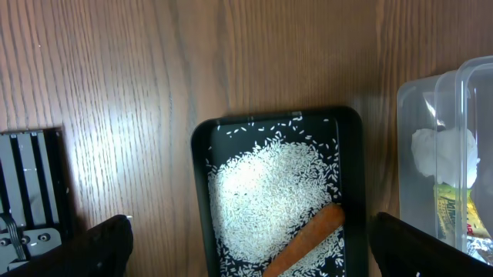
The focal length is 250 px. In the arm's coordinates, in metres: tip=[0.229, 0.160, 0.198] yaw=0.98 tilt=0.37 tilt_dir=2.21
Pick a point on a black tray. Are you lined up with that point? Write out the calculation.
Black tray: pixel (341, 128)
Where the gripper would land: (224, 149)
Offset right in the image ≈ 0.142 m
Offset up in the image ≈ 0.027 m
Image right, in the arm's axes = (cos(yaw), sin(yaw)) = (cos(0.98), sin(0.98)) = (0.557, 0.830)
Image up, in the arm's axes = (-sin(yaw), cos(yaw)) = (-0.830, 0.557)
Move = offset right × image right + offset up × image up = 0.142 × (0.557, 0.830) + 0.027 × (-0.830, 0.557) = (0.057, 0.133) m
New position = tip + move = (0.229, 0.160) + (0.057, 0.133) = (0.286, 0.293) m
Length of the move = √(0.057² + 0.133²) = 0.145 m
Lined up (within 0.02 m)? 0.145 ≥ 0.02, so no
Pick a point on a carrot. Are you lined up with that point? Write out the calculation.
Carrot: pixel (327, 219)
Where the gripper would land: (224, 149)
Offset right in the image ≈ 0.122 m
Offset up in the image ≈ -0.083 m
Image right, in the arm's axes = (cos(yaw), sin(yaw)) = (cos(0.98), sin(0.98)) = (0.557, 0.830)
Image up, in the arm's axes = (-sin(yaw), cos(yaw)) = (-0.830, 0.557)
Move = offset right × image right + offset up × image up = 0.122 × (0.557, 0.830) + (-0.083) × (-0.830, 0.557) = (0.137, 0.055) m
New position = tip + move = (0.229, 0.160) + (0.137, 0.055) = (0.366, 0.215) m
Length of the move = √(0.137² + 0.055²) = 0.148 m
Lined up (within 0.02 m)? 0.148 ≥ 0.02, so no
